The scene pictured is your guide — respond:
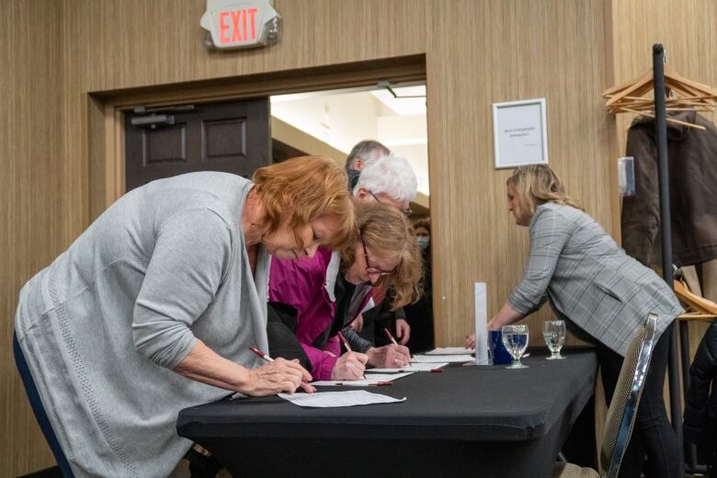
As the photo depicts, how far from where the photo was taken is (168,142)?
4.36 m

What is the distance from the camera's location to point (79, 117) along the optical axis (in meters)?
4.30

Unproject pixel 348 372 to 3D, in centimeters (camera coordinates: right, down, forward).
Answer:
(-2, 33, 207)

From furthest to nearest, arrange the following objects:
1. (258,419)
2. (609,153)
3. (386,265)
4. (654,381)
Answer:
(609,153) → (654,381) → (386,265) → (258,419)

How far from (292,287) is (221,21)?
7.38 feet

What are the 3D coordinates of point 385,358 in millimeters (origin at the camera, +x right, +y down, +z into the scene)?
(83, 366, 2578)

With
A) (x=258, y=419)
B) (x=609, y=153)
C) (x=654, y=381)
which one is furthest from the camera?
(x=609, y=153)

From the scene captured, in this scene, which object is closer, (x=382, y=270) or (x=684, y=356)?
(x=382, y=270)

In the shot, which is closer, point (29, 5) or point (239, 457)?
point (239, 457)

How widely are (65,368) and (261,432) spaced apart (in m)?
0.53

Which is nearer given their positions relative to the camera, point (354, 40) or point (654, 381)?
point (654, 381)

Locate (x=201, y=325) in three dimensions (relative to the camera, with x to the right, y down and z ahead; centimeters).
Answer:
(-31, 17, 167)

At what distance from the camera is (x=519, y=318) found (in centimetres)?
310

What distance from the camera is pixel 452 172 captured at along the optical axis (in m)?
3.71

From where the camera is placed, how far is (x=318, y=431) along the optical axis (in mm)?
1377

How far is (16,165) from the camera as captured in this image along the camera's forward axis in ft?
12.8

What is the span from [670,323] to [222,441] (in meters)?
1.86

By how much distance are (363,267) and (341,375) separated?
360 mm

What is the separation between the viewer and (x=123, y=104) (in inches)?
173

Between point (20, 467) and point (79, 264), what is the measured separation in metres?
2.50

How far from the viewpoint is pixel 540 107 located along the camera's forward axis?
3621 millimetres

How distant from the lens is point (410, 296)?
2.56 m

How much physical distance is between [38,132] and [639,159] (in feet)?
9.33
